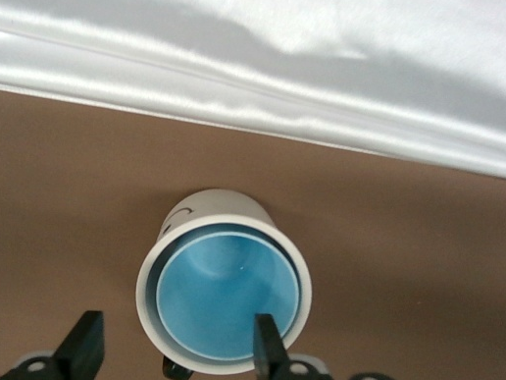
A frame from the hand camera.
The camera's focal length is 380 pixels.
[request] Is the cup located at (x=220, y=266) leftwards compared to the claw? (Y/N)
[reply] N
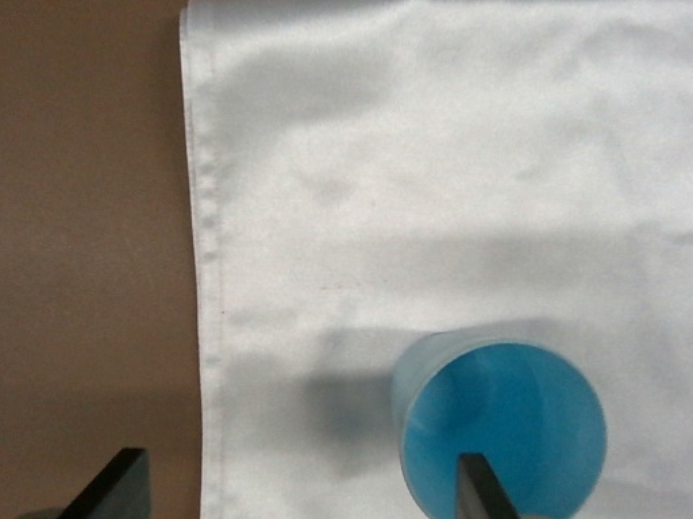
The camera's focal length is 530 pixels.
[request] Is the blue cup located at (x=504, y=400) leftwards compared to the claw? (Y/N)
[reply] N
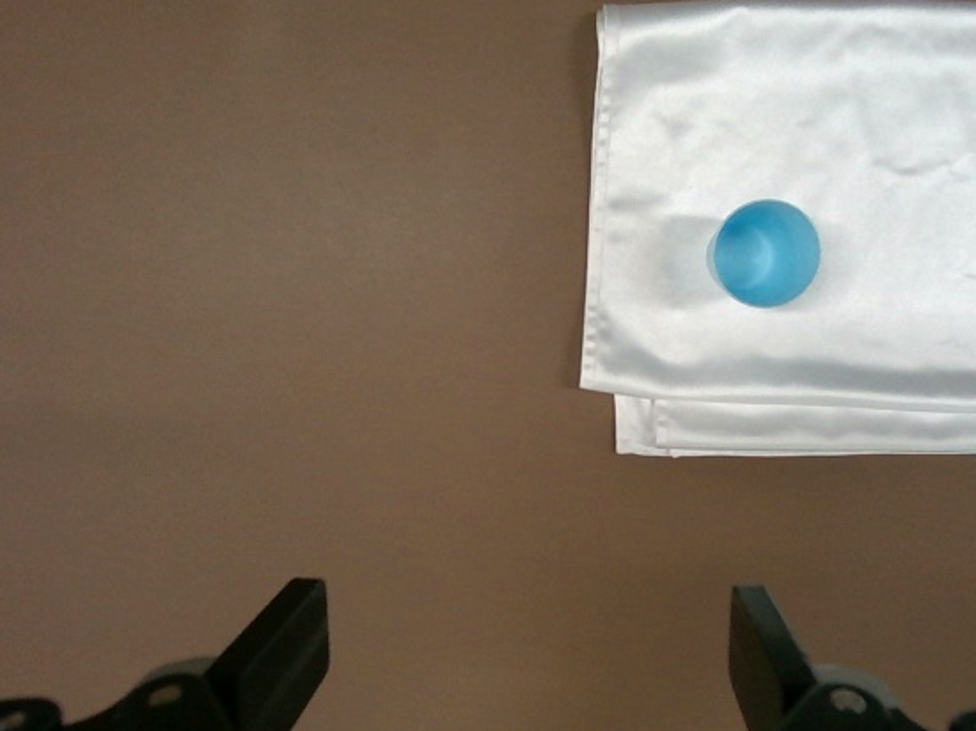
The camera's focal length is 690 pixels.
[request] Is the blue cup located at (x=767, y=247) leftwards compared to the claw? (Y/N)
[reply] N
